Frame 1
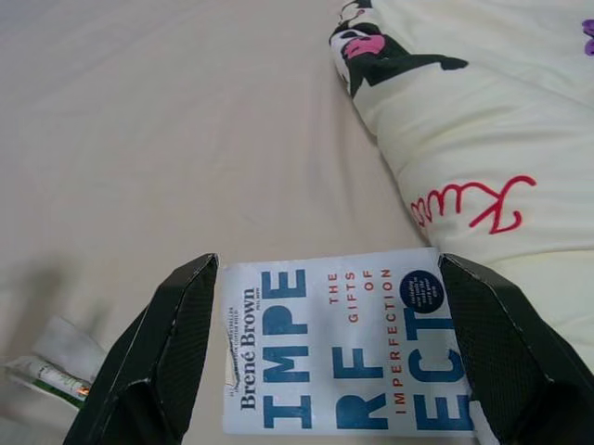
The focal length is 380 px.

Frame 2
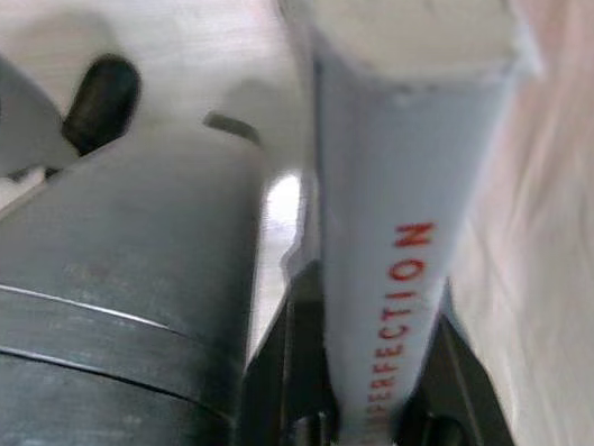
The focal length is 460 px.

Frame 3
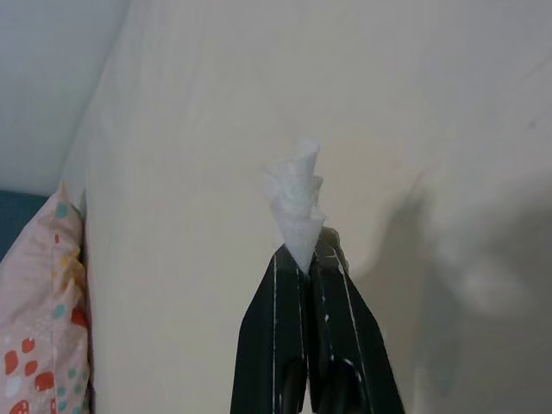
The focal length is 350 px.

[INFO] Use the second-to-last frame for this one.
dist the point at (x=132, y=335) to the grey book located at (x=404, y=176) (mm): 78
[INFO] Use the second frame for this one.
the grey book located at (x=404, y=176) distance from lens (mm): 45
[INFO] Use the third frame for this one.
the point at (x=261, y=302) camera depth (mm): 75
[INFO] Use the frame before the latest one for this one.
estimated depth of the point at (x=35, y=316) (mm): 94
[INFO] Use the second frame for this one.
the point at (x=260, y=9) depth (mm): 547
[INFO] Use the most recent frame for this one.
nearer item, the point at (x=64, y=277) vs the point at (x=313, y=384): point at (x=313, y=384)
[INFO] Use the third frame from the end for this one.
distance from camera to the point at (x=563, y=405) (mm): 65
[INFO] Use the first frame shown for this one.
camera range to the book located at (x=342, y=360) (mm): 306
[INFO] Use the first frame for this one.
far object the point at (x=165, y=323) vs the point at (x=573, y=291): point at (x=573, y=291)
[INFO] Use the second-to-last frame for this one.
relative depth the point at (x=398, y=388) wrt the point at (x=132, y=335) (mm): -35
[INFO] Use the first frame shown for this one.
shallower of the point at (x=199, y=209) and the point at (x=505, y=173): point at (x=505, y=173)
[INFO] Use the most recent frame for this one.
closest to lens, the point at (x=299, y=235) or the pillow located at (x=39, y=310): point at (x=299, y=235)
